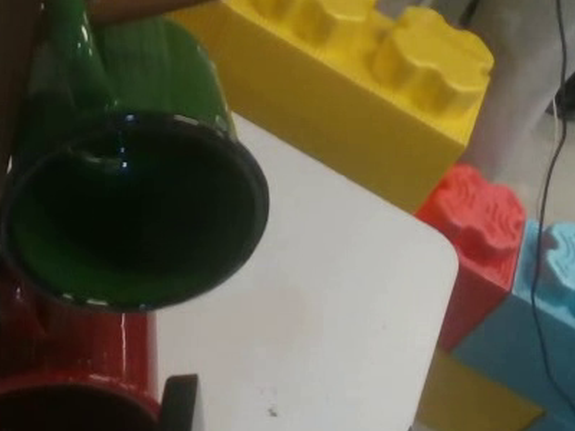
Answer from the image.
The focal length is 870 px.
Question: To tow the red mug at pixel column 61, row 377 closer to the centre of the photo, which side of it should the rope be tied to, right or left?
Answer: Right.

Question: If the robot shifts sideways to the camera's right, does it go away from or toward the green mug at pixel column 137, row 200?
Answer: Away from.

